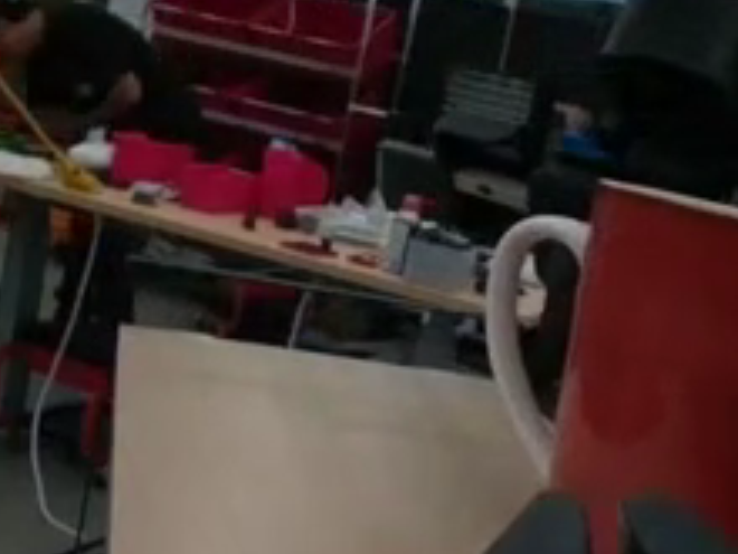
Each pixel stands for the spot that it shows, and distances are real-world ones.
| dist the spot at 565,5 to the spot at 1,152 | 270.3 centimetres |
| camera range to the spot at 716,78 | 35.2 centimetres |
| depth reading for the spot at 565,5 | 503.3 centimetres |
